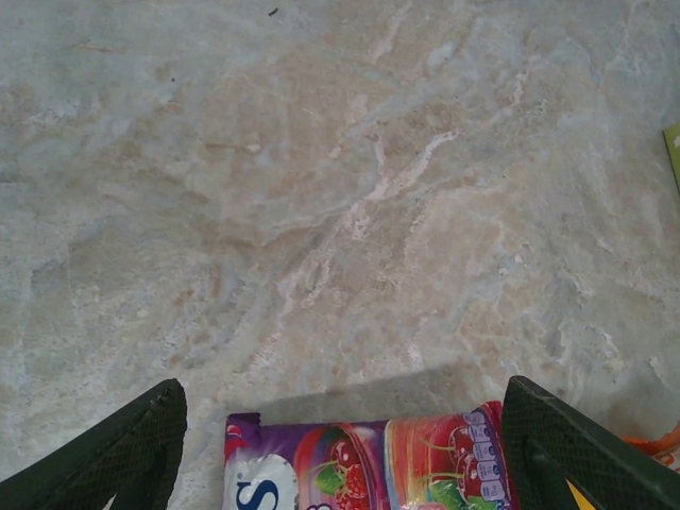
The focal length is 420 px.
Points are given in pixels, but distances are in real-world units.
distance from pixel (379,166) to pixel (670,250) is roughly 234 millimetres
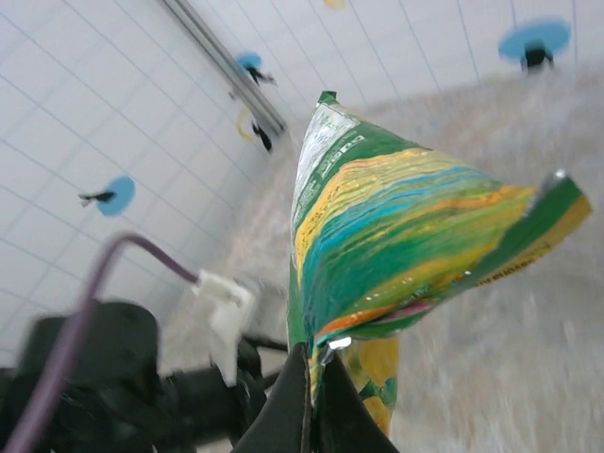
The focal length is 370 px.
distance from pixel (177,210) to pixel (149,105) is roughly 216 millimetres
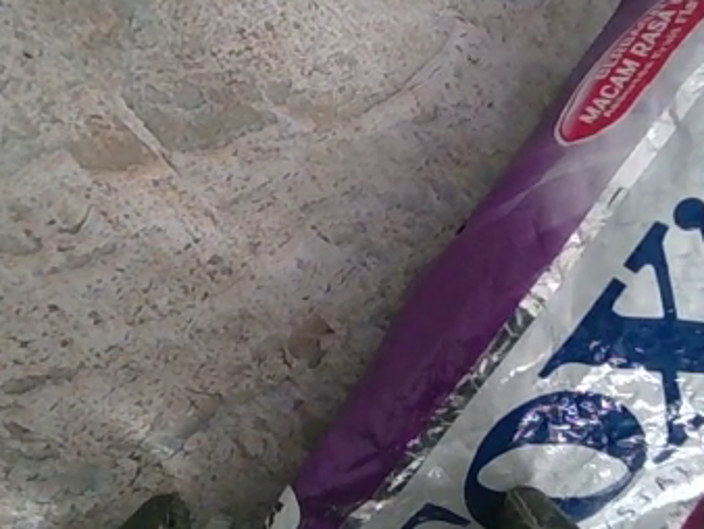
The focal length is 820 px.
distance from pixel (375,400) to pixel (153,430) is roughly 26 millimetres
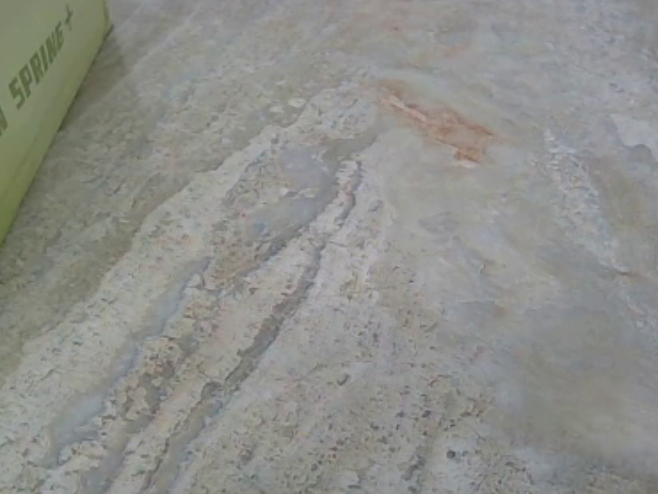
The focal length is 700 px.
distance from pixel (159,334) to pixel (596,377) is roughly 104 millimetres
